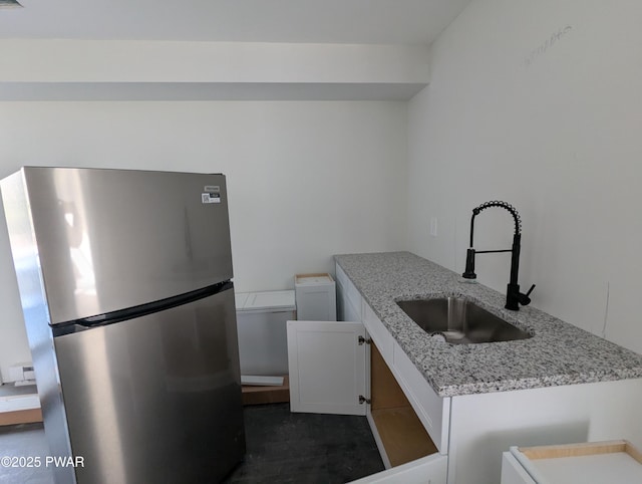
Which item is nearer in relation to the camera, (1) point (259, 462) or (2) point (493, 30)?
(2) point (493, 30)

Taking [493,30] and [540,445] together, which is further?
[493,30]

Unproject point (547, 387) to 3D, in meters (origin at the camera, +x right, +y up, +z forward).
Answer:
(0.59, -0.38, 0.77)

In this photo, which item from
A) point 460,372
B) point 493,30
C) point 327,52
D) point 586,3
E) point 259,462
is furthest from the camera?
point 327,52

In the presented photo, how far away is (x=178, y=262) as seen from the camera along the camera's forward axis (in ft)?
3.99

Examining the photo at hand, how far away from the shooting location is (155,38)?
1819 mm

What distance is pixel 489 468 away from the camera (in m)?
0.80

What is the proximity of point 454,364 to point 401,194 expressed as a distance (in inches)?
75.1

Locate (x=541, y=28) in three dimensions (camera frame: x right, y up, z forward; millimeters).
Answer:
(836, 809, 1113)

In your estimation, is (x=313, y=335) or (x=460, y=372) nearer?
(x=460, y=372)

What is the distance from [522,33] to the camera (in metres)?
1.20

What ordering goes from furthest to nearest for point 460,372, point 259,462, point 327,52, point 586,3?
point 327,52 → point 259,462 → point 586,3 → point 460,372

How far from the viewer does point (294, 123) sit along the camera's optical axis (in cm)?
238

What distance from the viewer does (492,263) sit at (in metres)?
1.47

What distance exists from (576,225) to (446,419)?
0.80 metres

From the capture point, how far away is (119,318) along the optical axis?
3.51ft

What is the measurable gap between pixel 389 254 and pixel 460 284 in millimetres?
933

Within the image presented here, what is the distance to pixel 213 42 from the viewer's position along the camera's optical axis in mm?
1881

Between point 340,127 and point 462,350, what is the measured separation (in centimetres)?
200

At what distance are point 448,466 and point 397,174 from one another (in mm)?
2122

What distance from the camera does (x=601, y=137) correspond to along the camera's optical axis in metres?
0.92

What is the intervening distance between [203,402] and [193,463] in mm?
261

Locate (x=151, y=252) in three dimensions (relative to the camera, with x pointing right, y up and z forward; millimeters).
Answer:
(-650, -40, 1128)
